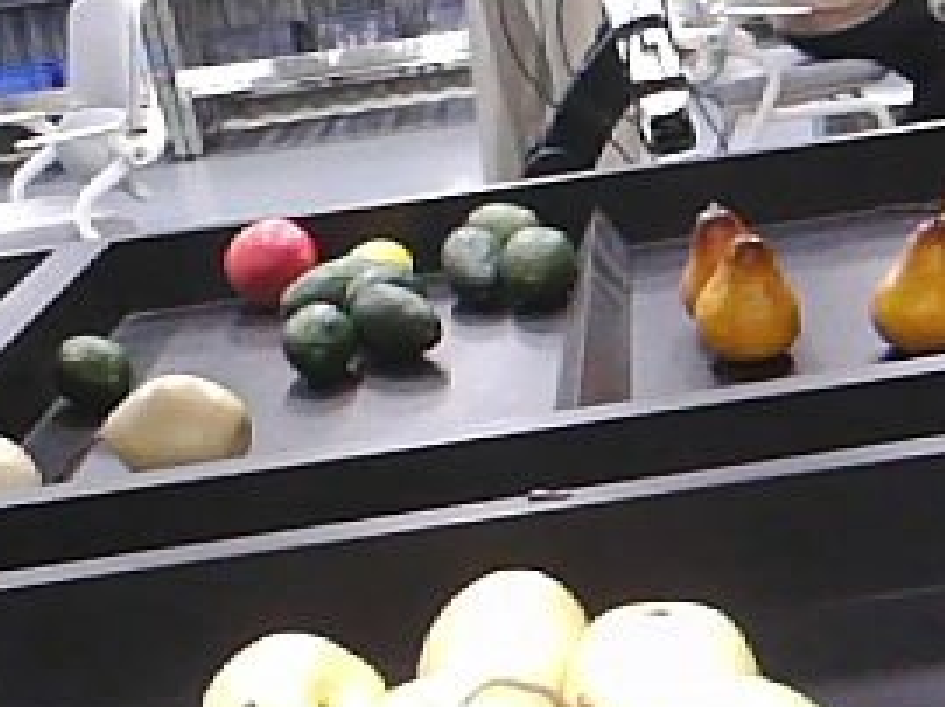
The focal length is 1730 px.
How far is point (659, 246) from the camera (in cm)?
160.4
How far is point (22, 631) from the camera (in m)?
0.84
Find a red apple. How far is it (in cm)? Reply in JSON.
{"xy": [267, 250], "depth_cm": 153.5}
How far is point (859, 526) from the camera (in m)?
0.84
